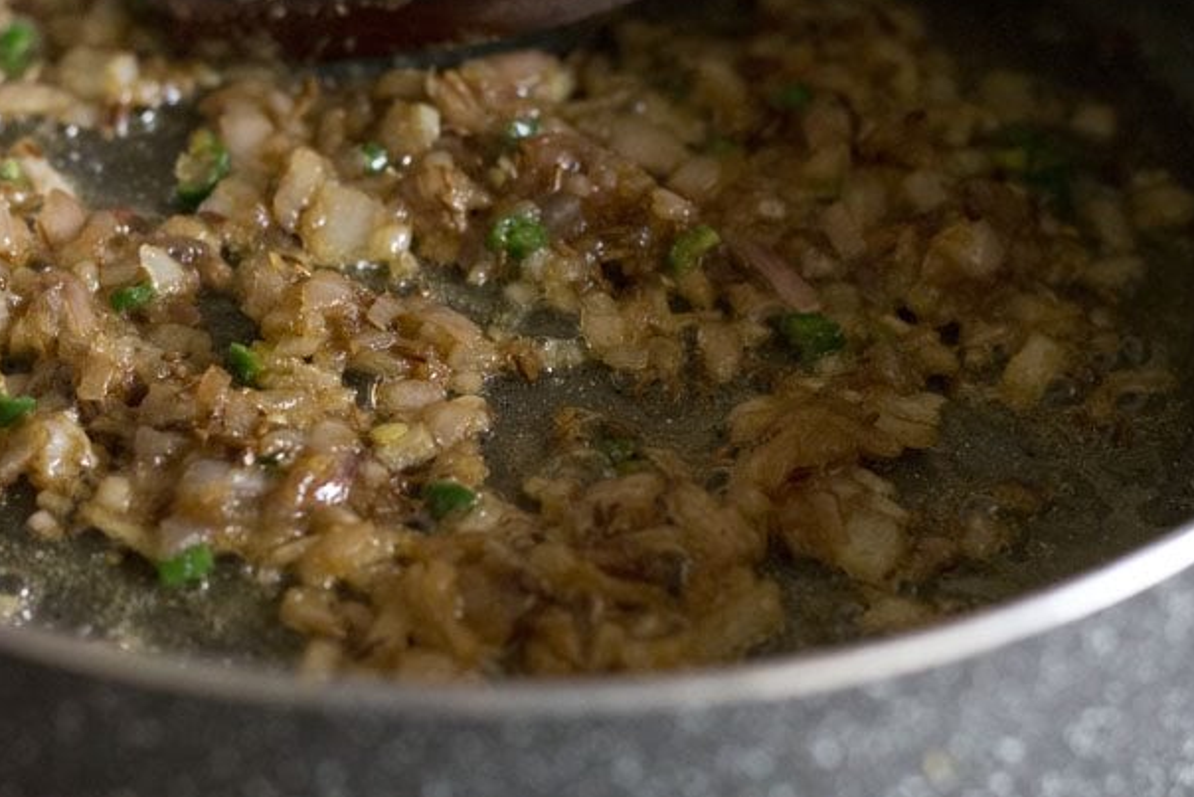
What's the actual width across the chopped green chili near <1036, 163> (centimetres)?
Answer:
0.8
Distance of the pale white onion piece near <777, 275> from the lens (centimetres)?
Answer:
31.9
